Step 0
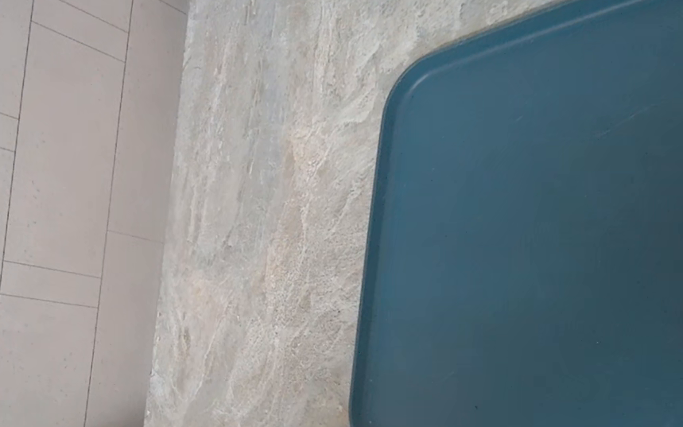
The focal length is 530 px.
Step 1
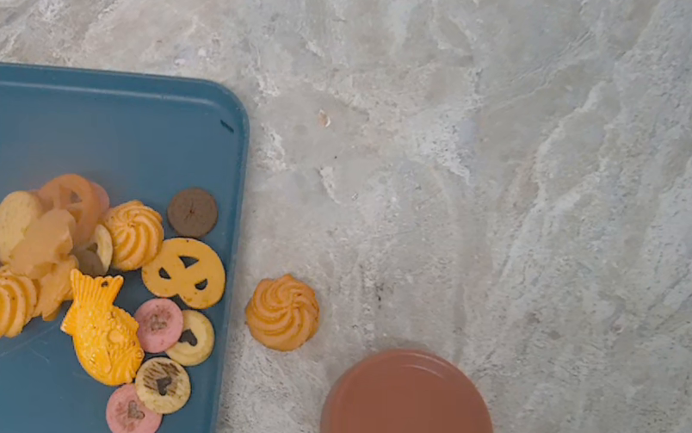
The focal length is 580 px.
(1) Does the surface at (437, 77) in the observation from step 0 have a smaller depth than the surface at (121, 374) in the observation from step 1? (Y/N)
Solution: N
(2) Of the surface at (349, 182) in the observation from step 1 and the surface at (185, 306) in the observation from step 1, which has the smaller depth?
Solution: surface at (185, 306) in the observation from step 1
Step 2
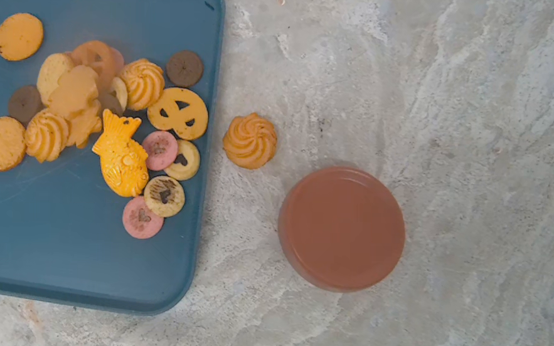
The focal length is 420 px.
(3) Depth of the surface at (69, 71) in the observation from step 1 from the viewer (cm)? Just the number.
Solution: 37.0
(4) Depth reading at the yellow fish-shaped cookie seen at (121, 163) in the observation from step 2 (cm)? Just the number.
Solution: 29.1
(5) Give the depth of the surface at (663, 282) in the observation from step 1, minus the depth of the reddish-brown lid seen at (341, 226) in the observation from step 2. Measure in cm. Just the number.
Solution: 7.2
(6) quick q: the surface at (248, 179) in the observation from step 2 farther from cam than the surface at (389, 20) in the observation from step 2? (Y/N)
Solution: N
